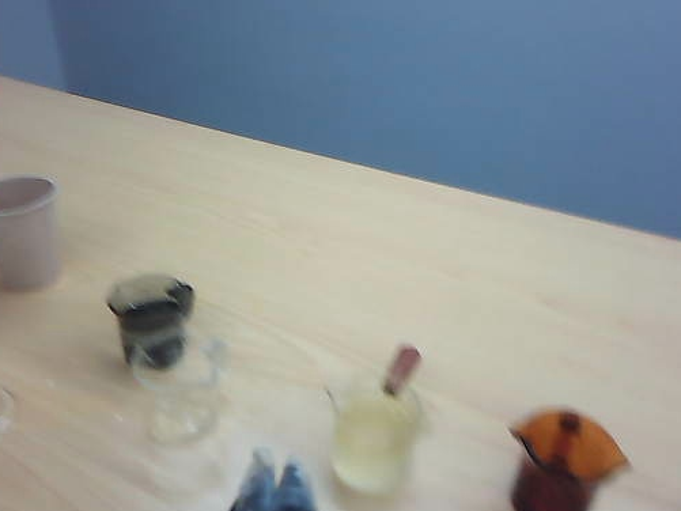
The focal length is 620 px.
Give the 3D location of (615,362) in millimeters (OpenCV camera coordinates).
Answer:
(242, 94, 552)

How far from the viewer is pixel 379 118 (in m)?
1.93

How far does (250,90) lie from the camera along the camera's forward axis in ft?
7.03

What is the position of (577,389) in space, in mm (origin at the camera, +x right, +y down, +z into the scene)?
(197, 111, 521)

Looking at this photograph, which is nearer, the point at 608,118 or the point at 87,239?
the point at 87,239

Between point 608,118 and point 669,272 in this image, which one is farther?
point 608,118

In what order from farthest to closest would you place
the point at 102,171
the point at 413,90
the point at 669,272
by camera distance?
1. the point at 413,90
2. the point at 102,171
3. the point at 669,272

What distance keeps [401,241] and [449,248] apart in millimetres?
54

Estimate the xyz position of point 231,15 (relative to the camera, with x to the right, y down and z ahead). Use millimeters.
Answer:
(-361, -796, 2030)

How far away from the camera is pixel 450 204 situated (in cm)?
77.5

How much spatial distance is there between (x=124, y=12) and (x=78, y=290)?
1996 millimetres

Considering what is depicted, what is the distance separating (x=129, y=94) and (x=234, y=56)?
61.5 centimetres

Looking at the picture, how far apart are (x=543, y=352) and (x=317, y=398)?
209 mm

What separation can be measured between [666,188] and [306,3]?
1.16 m

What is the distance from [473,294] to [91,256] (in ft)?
1.31

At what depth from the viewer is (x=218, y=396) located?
19.61 inches

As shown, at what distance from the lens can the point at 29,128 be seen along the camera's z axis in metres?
0.91

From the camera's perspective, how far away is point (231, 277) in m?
0.63

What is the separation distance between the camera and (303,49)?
1.95 metres

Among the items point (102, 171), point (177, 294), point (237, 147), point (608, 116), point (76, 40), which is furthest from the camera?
point (76, 40)

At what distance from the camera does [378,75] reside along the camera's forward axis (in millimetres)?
1866

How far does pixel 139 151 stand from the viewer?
866 millimetres

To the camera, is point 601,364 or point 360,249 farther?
point 360,249
